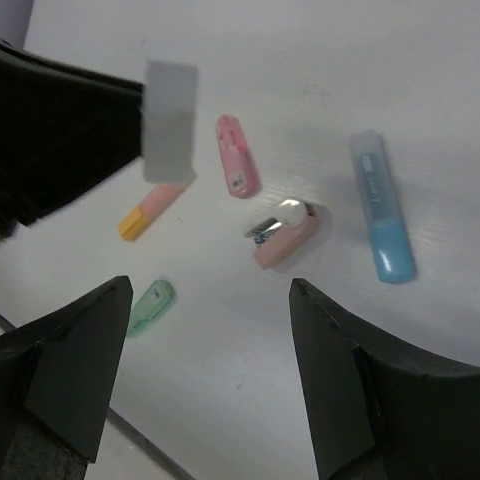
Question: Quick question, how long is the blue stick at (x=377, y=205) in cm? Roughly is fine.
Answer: 12 cm

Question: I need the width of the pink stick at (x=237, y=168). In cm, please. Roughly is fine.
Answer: 3 cm

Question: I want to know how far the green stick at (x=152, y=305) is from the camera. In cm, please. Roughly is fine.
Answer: 42 cm

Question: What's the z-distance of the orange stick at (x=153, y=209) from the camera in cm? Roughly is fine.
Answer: 43 cm

